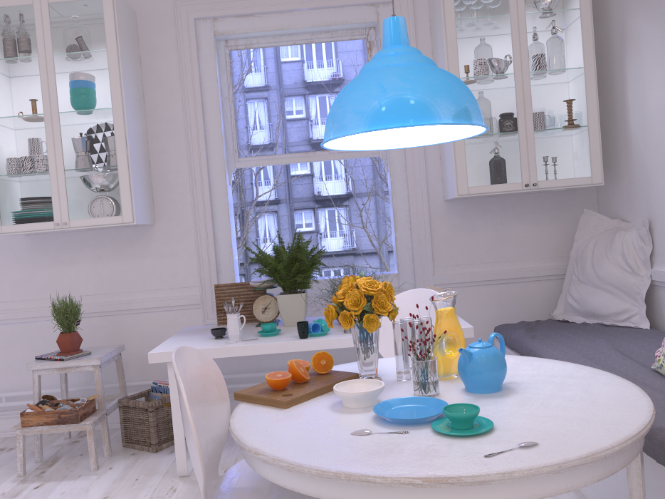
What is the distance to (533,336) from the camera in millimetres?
3246

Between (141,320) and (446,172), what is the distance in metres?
2.08

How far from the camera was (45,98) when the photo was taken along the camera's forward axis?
11.4 ft

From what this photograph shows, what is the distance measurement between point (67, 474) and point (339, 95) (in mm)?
2392

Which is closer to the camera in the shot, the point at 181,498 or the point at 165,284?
the point at 181,498

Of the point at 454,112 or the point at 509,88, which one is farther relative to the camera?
the point at 509,88

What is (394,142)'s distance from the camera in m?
2.43

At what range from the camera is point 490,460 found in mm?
1306

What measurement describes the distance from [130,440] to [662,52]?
3.40m

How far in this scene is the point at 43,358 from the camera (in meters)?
3.44

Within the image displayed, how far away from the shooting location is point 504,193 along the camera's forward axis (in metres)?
3.53

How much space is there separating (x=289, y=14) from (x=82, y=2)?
3.93ft

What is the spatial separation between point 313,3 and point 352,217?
11.8 ft

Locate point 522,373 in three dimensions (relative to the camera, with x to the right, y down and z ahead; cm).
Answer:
(59, 39, 198)

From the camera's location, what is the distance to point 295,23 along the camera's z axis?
390 centimetres

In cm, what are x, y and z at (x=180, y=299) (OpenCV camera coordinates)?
(-94, 31, 391)

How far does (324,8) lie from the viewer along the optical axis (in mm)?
3898

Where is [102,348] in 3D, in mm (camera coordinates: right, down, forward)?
(-1337, 576, 3650)

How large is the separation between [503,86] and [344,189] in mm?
3841

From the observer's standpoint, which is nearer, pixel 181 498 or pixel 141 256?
pixel 181 498

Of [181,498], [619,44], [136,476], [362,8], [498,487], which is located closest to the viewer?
[498,487]

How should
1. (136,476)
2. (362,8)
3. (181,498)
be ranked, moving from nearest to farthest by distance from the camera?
(181,498), (136,476), (362,8)

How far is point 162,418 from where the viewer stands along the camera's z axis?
3.45 metres
